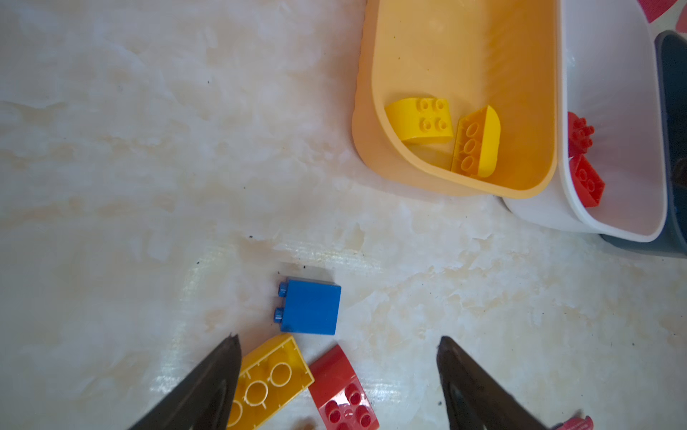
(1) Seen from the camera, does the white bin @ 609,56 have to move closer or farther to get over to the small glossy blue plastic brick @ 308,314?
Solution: Closer
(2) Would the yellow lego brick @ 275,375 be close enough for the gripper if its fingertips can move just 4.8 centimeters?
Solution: No
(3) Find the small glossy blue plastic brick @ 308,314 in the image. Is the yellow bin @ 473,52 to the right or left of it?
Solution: Right
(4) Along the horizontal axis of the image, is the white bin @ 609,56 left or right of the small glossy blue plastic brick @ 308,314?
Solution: Right
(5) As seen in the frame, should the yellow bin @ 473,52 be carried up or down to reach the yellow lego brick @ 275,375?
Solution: Down
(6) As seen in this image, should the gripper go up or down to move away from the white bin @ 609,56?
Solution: Down
